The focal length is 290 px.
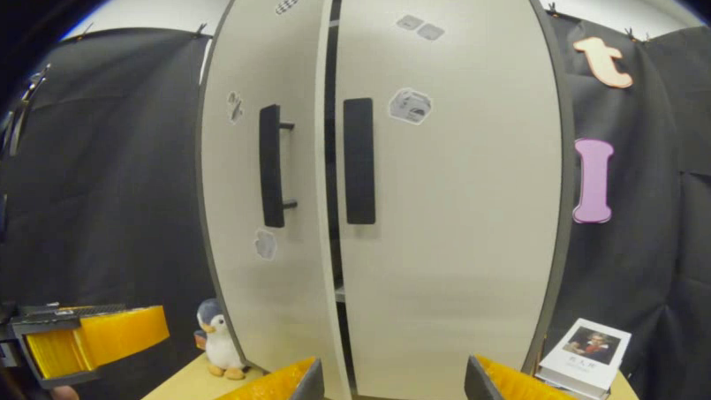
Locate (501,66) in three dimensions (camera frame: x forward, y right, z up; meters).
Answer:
(0.230, 0.136, 0.163)

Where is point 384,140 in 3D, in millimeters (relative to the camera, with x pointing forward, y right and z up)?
(278, 27, 68)

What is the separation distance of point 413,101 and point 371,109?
0.046 metres

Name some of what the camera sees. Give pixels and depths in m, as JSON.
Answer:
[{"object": "book", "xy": [585, 358], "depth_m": 0.308}]

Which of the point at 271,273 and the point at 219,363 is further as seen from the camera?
the point at 219,363

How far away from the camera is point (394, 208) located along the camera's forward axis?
0.282m

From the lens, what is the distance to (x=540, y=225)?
233mm

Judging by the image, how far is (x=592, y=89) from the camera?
1.833ft

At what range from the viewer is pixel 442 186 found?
263 millimetres

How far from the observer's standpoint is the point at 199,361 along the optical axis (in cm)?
56.9

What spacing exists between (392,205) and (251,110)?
0.223 metres

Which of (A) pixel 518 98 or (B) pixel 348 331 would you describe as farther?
(B) pixel 348 331

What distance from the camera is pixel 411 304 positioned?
287 mm

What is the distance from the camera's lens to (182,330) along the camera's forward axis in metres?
0.820

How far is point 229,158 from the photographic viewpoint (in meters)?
0.358

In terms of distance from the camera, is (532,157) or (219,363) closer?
(532,157)

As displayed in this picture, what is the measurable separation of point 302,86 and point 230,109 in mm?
131

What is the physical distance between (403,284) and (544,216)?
17.0 cm
